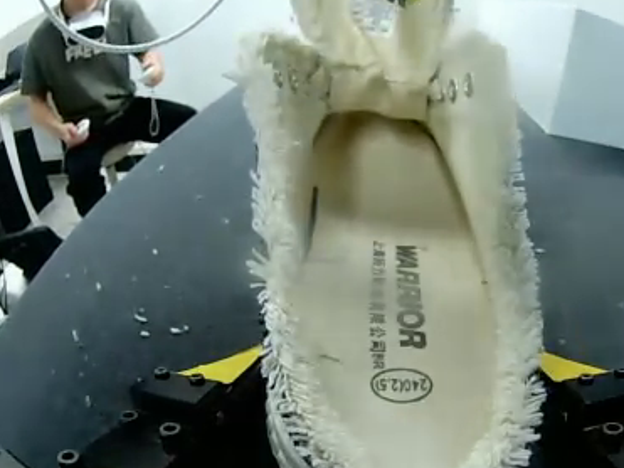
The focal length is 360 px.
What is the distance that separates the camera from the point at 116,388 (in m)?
0.116

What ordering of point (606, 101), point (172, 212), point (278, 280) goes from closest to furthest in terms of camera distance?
point (278, 280) < point (172, 212) < point (606, 101)

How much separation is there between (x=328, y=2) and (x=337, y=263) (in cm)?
13.4

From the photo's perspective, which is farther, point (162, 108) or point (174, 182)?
point (162, 108)

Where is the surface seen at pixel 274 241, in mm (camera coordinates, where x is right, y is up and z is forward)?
(-10, -2, 92)

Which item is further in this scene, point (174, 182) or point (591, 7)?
point (591, 7)

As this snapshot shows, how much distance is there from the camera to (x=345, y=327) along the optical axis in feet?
0.366

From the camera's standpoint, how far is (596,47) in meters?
0.228

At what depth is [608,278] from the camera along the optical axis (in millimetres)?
140

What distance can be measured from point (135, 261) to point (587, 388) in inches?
7.71

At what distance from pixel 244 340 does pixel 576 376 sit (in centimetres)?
11.3

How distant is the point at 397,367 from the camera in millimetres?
99

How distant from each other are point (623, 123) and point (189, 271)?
42.8 cm

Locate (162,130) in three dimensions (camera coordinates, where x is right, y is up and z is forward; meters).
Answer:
(-0.565, 0.364, 1.189)

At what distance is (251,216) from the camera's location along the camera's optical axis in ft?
0.651

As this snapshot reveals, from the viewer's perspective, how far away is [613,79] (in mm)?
240

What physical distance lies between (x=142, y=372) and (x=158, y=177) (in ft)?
0.533

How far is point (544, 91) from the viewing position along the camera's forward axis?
0.303m

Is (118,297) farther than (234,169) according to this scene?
No

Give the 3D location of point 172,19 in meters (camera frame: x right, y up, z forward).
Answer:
(-0.717, 0.971, 1.365)

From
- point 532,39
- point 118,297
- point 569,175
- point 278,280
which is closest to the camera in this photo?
point 278,280

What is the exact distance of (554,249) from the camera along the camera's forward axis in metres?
0.162

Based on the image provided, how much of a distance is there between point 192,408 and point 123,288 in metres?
0.112
